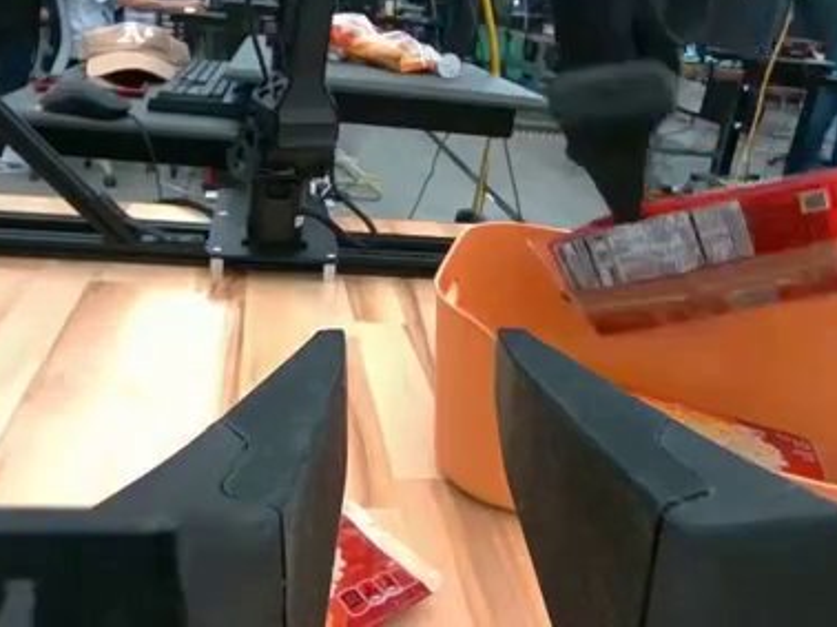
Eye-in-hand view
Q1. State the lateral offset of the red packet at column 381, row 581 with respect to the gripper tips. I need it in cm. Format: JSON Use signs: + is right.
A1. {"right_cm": -0.1}

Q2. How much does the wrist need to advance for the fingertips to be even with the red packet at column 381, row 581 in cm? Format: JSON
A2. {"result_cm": 16.1}

